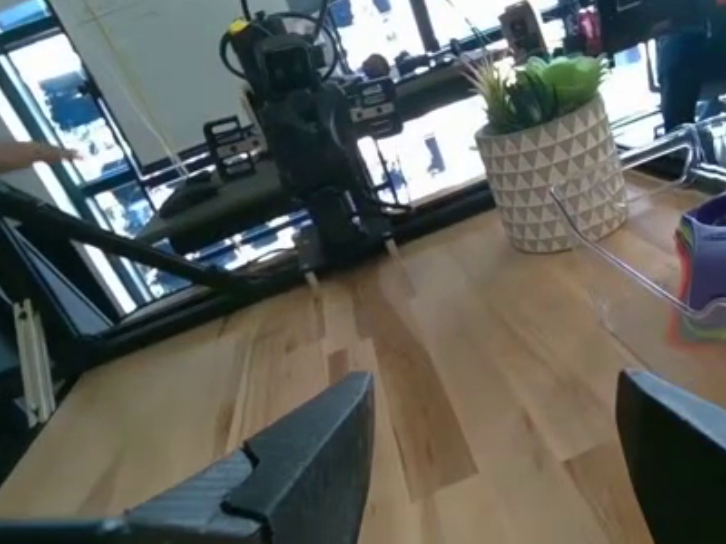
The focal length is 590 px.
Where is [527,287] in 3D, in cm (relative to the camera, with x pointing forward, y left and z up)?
(52.2, -15.0, -1.4)

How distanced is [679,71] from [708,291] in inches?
112.11

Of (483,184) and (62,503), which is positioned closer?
(62,503)

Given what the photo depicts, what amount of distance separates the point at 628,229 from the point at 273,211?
717mm

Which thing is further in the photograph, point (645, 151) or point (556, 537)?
point (645, 151)

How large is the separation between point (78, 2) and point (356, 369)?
3093mm

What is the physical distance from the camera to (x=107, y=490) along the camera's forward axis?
1.607 ft

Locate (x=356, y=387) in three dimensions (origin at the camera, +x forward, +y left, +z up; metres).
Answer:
(0.098, 0.001, -0.019)

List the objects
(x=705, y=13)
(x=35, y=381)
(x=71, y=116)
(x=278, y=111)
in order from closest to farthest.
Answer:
(x=278, y=111)
(x=35, y=381)
(x=705, y=13)
(x=71, y=116)

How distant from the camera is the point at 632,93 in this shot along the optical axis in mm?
3203

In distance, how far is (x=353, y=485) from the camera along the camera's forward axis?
8.8 cm

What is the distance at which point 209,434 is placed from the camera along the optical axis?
509mm

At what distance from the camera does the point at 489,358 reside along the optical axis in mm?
445

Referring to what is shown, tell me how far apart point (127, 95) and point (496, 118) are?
9.626ft

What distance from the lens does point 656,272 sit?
0.456 metres

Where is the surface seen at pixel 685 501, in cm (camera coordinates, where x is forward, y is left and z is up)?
(7.5, -4.5, -3.2)

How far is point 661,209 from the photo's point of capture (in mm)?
560

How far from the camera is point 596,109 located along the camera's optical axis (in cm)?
52.2

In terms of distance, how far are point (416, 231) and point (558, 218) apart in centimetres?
24.7

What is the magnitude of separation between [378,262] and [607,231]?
0.286 m

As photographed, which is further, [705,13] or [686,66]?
[686,66]

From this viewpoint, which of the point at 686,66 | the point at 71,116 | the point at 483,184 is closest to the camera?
the point at 483,184

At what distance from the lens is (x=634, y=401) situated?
92 mm
